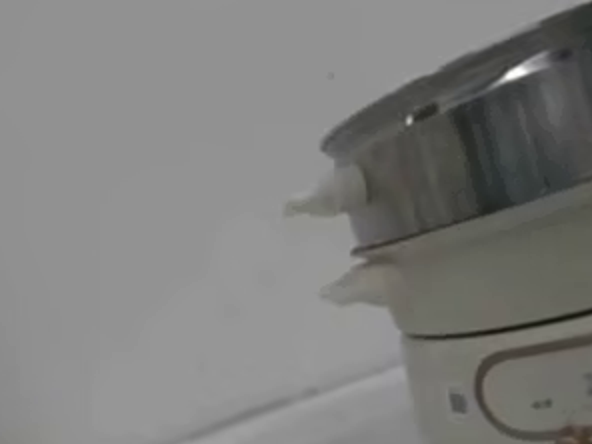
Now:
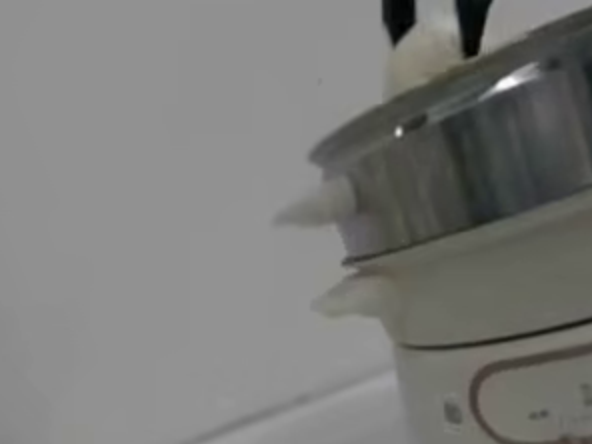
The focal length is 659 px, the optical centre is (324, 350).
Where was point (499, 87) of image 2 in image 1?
[509, 76]
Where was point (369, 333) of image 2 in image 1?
[378, 323]
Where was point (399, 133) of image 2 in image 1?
[409, 121]
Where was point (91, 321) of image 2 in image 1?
[102, 308]
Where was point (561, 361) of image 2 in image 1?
[566, 350]
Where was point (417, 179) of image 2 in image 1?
[427, 167]
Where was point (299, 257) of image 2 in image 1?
[309, 248]
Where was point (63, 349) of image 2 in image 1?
[74, 335]
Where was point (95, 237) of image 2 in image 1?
[108, 224]
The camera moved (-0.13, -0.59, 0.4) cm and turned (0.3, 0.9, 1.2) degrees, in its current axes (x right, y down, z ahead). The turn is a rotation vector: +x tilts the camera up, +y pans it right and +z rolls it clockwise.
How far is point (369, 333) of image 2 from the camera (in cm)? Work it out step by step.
Same point in image 1: (378, 323)
Lens distortion: small
Without the rotation = (378, 323) rotated by (-0.3, -0.9, -1.2) degrees = (367, 325)
Disparity in y = 325 − 333 = -8 px, too small to triangulate
Depth by eye ≈ 76.2 cm
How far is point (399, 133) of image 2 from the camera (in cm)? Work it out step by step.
Same point in image 1: (409, 121)
Lens distortion: small
Without the rotation = (409, 121) rotated by (-0.3, -0.9, -1.2) degrees = (394, 124)
Disparity in y = 124 − 133 = -9 px, too small to triangulate
Depth by eye ≈ 32.9 cm
